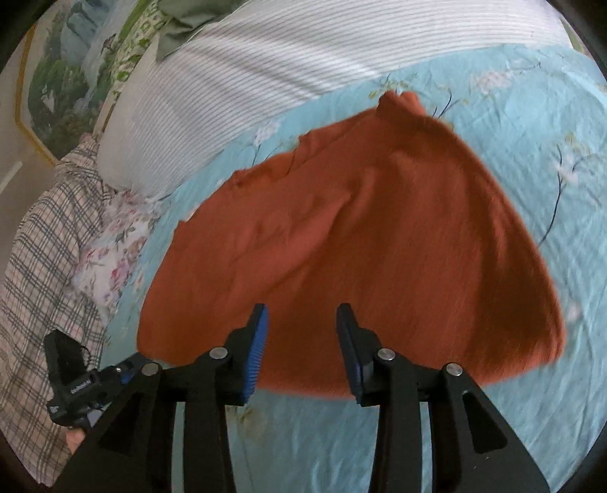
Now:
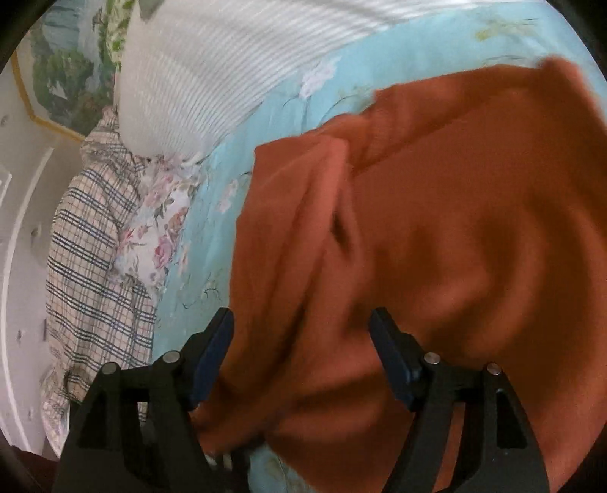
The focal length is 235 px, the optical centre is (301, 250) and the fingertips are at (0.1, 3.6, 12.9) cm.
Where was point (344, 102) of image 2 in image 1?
[282, 146]
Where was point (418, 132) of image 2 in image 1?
[320, 154]
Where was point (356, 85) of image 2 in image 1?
[291, 135]
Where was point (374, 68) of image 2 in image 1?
[304, 123]
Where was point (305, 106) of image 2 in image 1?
[256, 151]
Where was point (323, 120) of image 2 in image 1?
[267, 158]
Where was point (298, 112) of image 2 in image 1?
[251, 155]
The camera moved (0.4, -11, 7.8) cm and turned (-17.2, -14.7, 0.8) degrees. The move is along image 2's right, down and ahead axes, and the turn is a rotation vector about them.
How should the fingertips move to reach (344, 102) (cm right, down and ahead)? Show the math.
Same point in image 1: (282, 146)
Lens distortion: too large to triangulate
Estimated depth ≈ 20.6 cm
Right of the camera ≈ 4.4 cm
Down from the camera ≈ -15.3 cm
From the fingertips = (right, down, depth) - fingertips = (4.4, -15.3, 20.6) - (0.1, 3.6, 12.9) = (4.3, -18.9, 7.7) cm
Between the fingers? no
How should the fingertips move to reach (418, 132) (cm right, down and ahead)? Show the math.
Same point in image 1: (320, 154)
Lens distortion: too large to triangulate
Estimated depth ≈ 12.5 cm
Right of the camera ≈ 7.6 cm
Down from the camera ≈ -7.7 cm
From the fingertips = (right, down, depth) - fingertips = (7.6, -7.7, 12.5) - (0.1, 3.6, 12.9) = (7.5, -11.3, -0.4) cm
Between the fingers? no
